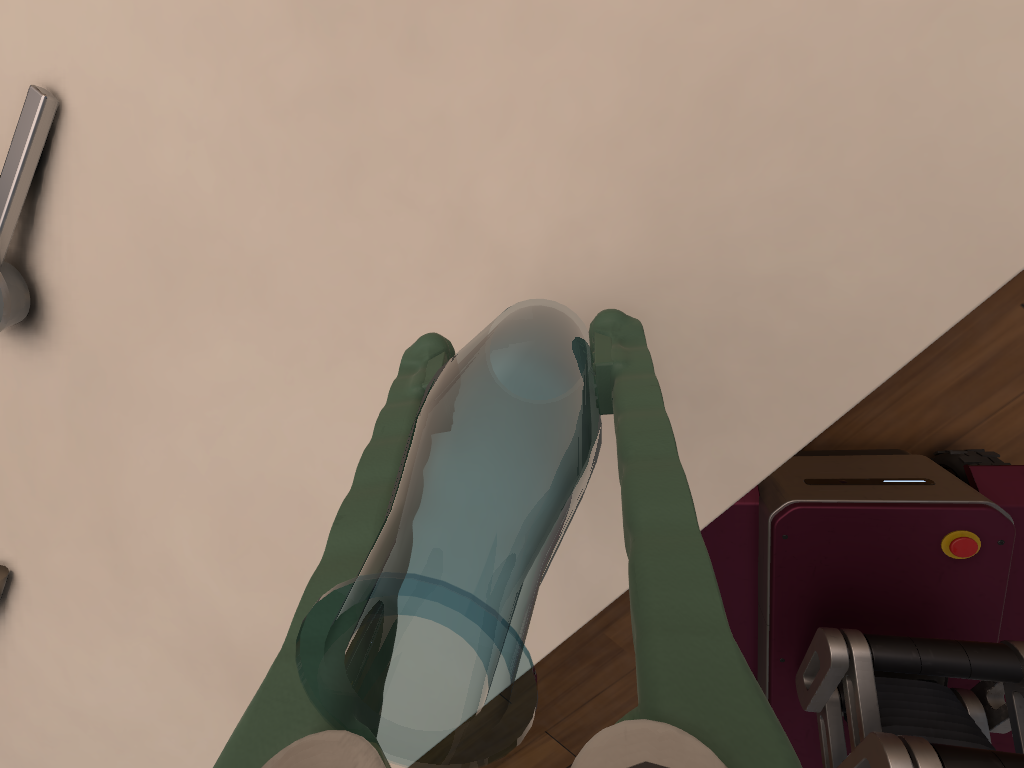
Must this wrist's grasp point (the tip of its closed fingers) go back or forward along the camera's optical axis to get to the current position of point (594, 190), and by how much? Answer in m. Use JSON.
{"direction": "forward", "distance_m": 0.032}

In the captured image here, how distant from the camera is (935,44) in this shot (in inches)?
6.50

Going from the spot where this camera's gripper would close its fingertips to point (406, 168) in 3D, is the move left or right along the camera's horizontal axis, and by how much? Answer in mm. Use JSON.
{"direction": "left", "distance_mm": 56}

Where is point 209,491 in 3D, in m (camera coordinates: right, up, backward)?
(-0.211, -0.075, -0.318)

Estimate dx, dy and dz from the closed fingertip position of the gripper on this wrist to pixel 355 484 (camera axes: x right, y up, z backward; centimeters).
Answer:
(-3.9, -3.4, 7.1)

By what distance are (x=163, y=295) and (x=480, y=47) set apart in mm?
234

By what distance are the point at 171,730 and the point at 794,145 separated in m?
0.637

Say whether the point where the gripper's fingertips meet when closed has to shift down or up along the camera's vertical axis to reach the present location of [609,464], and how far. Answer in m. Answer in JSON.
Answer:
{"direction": "down", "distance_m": 0.054}

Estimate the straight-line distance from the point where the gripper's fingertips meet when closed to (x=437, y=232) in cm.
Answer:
9.4

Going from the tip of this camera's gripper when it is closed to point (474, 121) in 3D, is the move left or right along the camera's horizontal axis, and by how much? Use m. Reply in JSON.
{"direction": "left", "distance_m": 0.021}

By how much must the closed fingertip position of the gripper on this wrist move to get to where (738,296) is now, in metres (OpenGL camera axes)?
(0.097, 0.028, -0.031)

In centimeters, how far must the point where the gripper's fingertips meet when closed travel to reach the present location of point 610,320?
3.6

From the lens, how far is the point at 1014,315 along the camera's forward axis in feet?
2.623

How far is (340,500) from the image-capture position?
0.958 feet

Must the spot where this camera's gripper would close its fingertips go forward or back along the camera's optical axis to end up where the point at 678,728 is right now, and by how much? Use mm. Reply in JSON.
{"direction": "back", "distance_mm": 125}

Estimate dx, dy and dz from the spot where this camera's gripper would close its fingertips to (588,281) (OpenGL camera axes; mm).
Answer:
(32, 38, -44)

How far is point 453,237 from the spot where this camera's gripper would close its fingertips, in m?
0.088

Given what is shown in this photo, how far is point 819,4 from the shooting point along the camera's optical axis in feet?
0.556

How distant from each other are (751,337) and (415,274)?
166 millimetres

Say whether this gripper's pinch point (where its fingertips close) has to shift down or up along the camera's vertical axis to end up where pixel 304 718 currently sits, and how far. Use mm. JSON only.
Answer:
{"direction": "down", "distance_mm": 53}
